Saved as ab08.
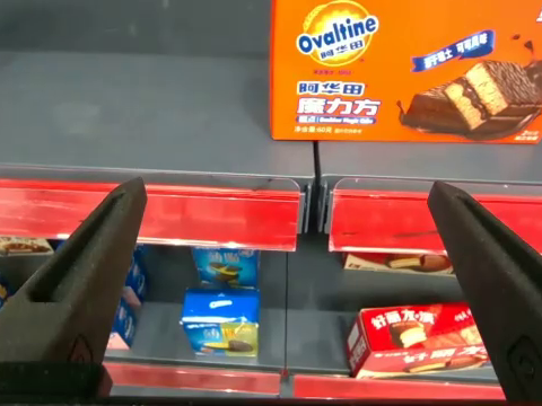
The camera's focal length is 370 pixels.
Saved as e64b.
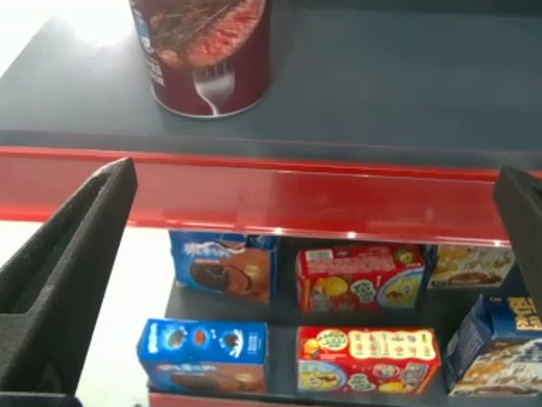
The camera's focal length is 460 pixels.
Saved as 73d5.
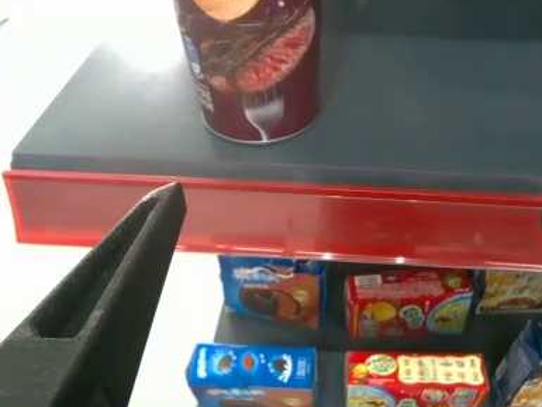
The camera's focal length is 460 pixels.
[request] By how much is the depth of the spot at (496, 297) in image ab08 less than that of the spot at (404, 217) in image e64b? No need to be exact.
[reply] 14cm.
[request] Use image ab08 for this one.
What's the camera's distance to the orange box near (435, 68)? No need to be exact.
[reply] Approx. 21cm.
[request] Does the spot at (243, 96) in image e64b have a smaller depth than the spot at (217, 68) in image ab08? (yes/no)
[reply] Yes.
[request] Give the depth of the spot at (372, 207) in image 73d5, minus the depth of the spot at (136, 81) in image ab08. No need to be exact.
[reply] -7cm.
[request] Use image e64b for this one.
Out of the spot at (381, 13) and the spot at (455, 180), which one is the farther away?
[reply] The spot at (381, 13).
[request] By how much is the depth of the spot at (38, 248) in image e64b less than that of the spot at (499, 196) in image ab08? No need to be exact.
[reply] 13cm.
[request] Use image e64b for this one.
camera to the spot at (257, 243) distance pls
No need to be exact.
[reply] Approx. 54cm.
